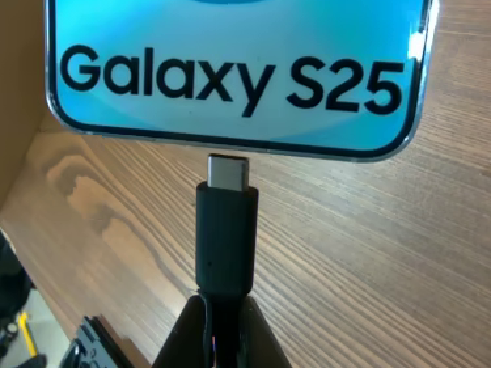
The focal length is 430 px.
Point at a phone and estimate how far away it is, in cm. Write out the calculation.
Pixel: (241, 36)
Opposite edges: (47, 43), (431, 43)
Size in pixels = 431 − 47 = 384 px
Actual size ≈ 6.6 cm
Depth = focal length × actual size / size in pixels = 430 × 6.6 / 384 = 7.4 cm
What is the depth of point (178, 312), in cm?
47.8
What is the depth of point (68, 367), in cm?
50.8
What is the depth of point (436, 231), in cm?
33.5
